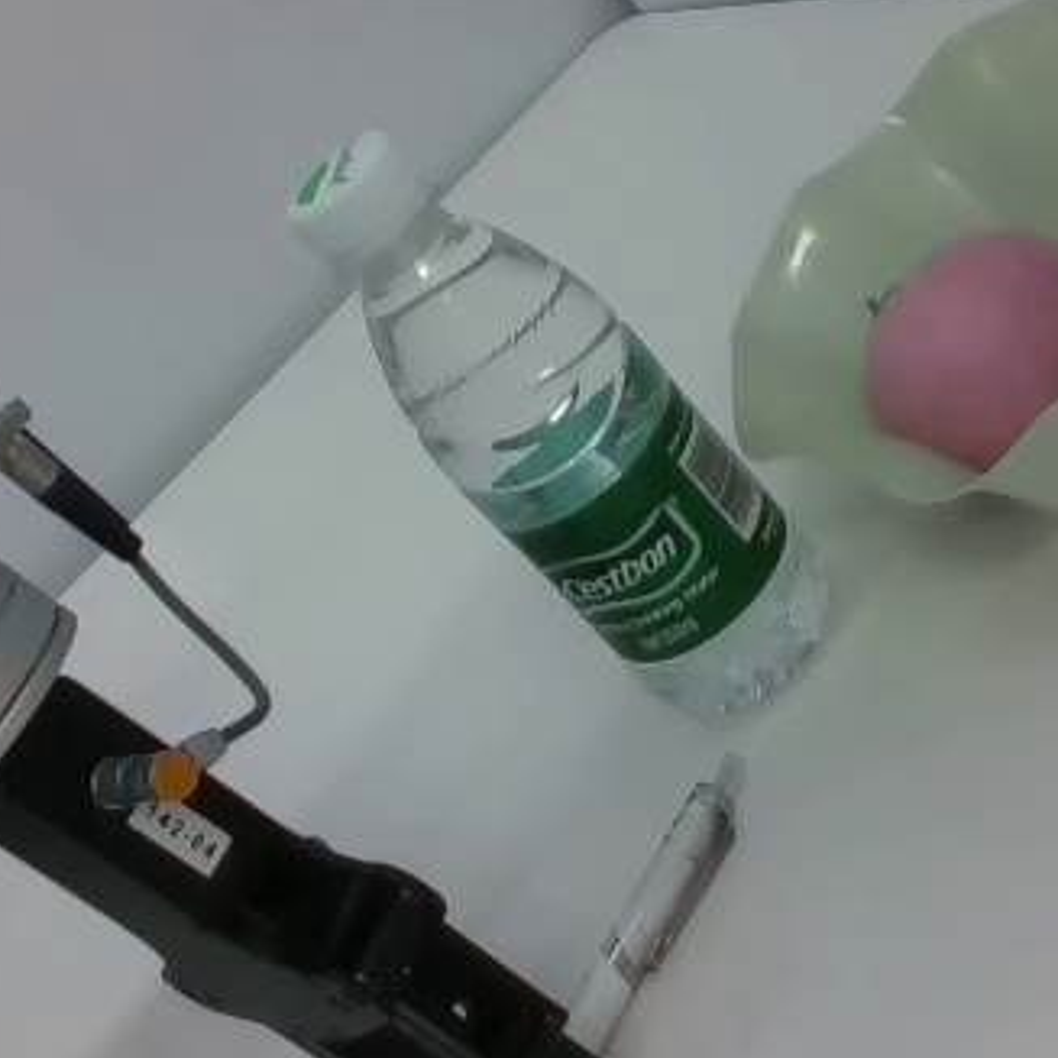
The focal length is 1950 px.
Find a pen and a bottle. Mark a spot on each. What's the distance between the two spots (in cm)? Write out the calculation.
Pen: pixel (694, 849), depth ≈ 47.9 cm
Bottle: pixel (538, 399), depth ≈ 47.0 cm
Difference in the image plane ≈ 11.6 cm
Depth difference = 47.9 − 47.0 = 0.9 cm
Straight-line distance = √(difference in the image plane² + depth difference²) = √(11.6² + 0.9²) = 11.6 cm
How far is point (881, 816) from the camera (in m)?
0.458
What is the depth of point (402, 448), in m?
0.786
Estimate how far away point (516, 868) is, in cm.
53.6
